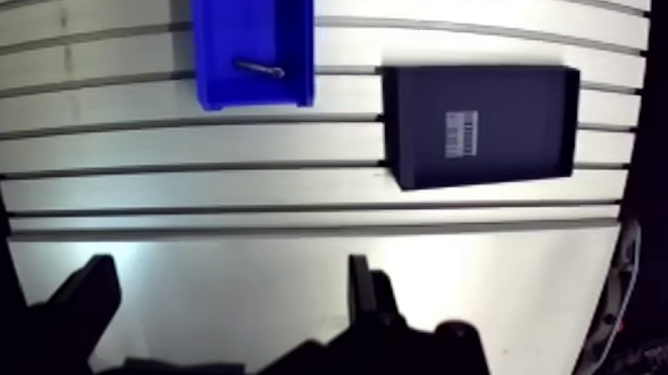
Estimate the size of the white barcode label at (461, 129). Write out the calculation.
True size: about 4.8 cm
Edges: (461, 112), (461, 156)
Apparent size = 156 - 112 = 44 px
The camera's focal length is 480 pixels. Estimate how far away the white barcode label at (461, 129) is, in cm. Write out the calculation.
Depth = focal length * true size / apparent size = 480 * 4.8 / 44 = 52.4 cm
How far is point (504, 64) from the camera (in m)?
0.468
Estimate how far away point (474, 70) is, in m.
0.458
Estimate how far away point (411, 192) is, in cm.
52.4
